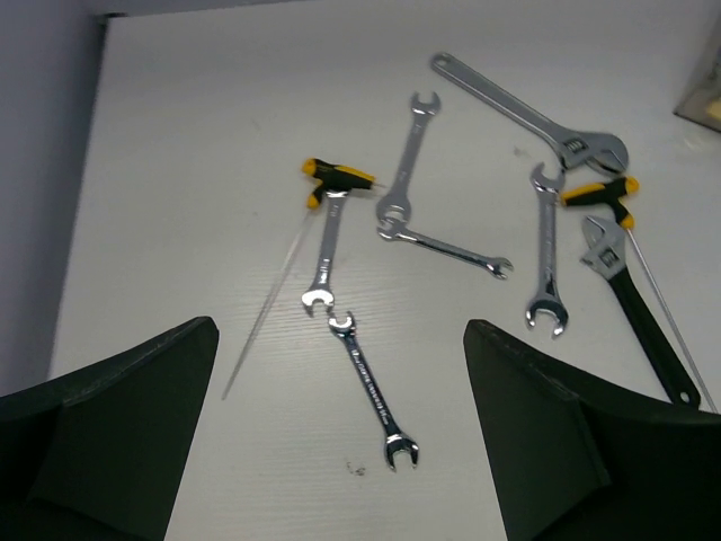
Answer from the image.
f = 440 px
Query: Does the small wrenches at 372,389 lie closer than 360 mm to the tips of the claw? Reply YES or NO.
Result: YES
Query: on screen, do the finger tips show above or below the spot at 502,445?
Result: above
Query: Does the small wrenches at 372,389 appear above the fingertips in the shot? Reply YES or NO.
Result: NO
